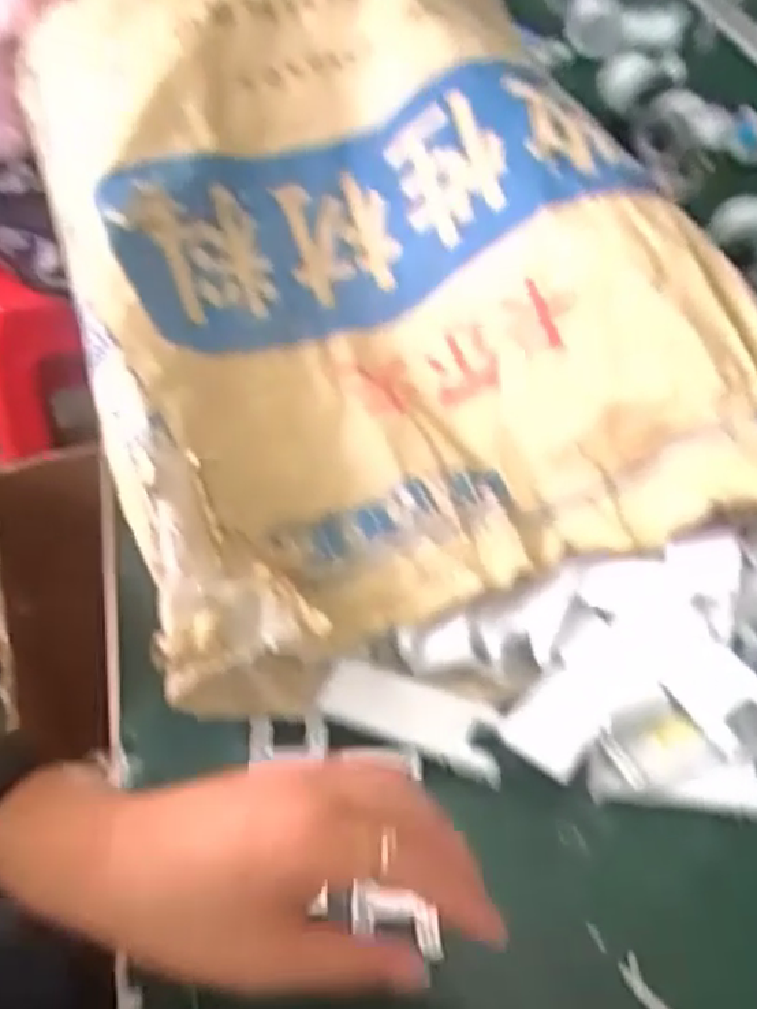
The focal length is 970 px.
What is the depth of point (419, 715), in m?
0.50
